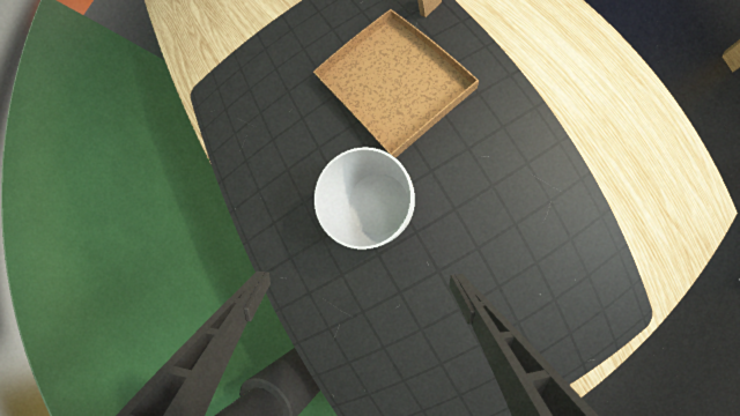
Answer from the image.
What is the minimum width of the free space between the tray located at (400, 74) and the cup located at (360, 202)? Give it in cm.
1.4 cm

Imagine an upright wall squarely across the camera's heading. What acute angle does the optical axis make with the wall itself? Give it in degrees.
15 degrees

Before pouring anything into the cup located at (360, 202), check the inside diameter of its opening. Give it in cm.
9.1 cm

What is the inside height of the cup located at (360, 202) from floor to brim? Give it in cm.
7.1 cm

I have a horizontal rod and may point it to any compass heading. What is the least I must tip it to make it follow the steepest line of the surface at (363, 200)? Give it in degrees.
0 degrees

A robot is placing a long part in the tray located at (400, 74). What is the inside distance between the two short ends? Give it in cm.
15.5 cm

